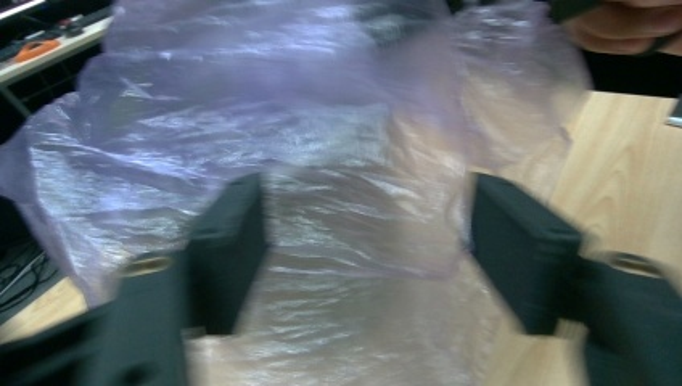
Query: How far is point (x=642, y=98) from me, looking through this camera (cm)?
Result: about 40.0 cm
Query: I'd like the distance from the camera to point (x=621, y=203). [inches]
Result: about 12.3 in
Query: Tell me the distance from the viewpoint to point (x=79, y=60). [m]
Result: about 1.630 m
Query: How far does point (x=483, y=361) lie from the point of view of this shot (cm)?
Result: about 24.9 cm
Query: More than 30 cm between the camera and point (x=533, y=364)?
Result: no
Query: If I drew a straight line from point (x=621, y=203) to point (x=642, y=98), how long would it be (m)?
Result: about 0.176 m
